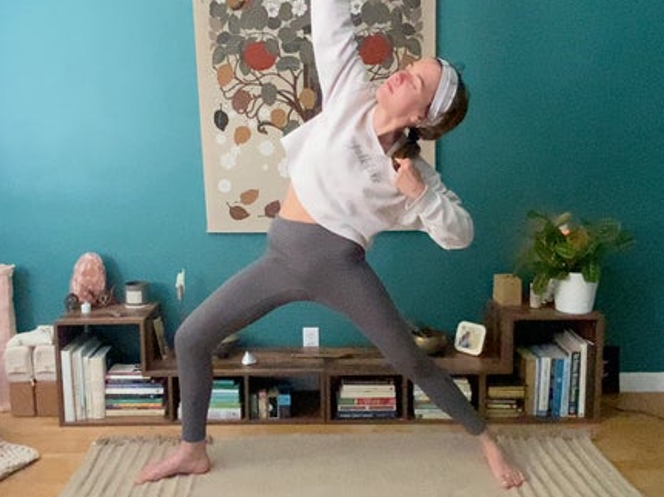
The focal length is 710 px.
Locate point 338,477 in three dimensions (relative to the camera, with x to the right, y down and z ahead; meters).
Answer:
(0.02, 0.79, 2.46)

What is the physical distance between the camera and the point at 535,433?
2.84 meters

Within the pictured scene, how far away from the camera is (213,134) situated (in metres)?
3.00

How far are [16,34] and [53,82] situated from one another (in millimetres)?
249

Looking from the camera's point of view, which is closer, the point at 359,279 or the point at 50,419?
the point at 359,279

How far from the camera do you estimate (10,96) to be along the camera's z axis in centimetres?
298

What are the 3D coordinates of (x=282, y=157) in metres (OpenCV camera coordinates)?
(-0.21, -0.39, 3.02)

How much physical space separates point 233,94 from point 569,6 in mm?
1445

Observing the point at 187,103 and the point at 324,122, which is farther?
the point at 187,103

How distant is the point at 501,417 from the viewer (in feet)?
9.71

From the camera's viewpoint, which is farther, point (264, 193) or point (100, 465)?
point (264, 193)

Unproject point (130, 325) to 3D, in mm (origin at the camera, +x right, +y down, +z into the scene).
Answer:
(-911, 347, 3157)

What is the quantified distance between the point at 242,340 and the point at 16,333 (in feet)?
3.33

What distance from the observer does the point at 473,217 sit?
3.12 meters

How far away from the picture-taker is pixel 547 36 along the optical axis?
3014 mm

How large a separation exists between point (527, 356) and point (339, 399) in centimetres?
78

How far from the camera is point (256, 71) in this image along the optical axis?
2960 mm

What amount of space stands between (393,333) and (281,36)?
1.38 meters

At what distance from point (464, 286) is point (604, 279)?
613 mm

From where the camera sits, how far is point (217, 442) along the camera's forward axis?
8.96 ft

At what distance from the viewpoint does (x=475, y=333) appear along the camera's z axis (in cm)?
300
